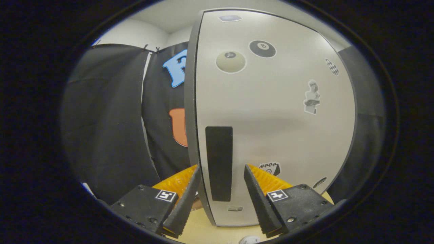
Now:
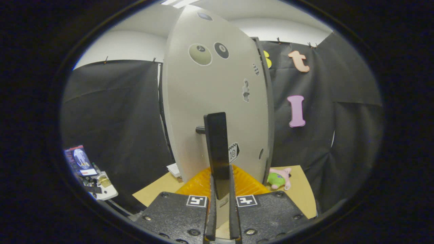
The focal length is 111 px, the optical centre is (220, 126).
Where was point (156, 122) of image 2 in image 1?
[138, 125]
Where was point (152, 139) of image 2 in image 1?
[133, 145]
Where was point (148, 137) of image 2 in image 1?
[128, 142]
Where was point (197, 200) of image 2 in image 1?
on the gripper
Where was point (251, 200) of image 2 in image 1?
on the gripper
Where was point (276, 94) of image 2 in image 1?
hidden
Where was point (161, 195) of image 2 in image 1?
on the gripper
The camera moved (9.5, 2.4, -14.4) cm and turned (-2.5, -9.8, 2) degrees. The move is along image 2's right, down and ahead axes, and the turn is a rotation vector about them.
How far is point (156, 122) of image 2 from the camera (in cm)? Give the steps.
In image 1: (138, 125)
Lens distortion: too large to triangulate
Depth by eye ≈ 111.4 cm
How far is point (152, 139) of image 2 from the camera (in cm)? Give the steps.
In image 1: (133, 145)
Lens distortion: too large to triangulate
Depth by eye ≈ 106.8 cm
